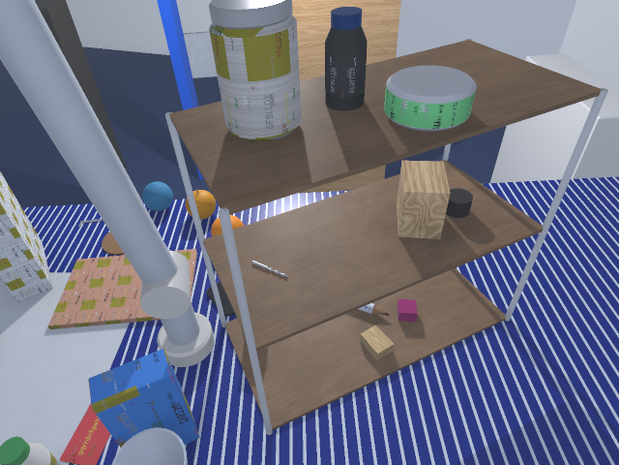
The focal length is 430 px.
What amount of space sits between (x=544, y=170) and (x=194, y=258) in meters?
1.36

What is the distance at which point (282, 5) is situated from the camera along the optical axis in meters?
0.36

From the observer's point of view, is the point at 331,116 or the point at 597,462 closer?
the point at 331,116

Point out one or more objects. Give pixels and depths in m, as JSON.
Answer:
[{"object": "cap", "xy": [458, 202], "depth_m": 0.610}]

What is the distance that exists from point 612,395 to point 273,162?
0.59 m

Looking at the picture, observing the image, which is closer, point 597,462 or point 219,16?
point 219,16

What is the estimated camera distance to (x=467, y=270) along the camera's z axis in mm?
818

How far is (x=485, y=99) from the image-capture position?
0.47 metres

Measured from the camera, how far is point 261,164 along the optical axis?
15.53 inches

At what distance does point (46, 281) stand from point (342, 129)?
0.67 meters

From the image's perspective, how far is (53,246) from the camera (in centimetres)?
90.6

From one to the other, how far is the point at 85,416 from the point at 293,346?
32.4 cm

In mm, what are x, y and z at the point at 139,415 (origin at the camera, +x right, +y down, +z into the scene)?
(-202, 216, 504)

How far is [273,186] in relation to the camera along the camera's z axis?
367 mm

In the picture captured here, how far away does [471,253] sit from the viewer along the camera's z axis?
1.875ft

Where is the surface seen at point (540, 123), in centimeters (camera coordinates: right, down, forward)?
(84.5, -40.0, 164.8)

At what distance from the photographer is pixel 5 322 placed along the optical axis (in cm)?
75.4

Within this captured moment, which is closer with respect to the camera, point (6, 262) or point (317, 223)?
point (317, 223)
